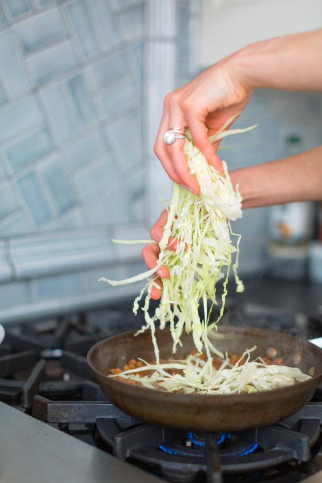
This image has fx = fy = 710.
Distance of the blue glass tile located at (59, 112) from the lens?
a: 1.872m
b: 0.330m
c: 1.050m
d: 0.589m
c

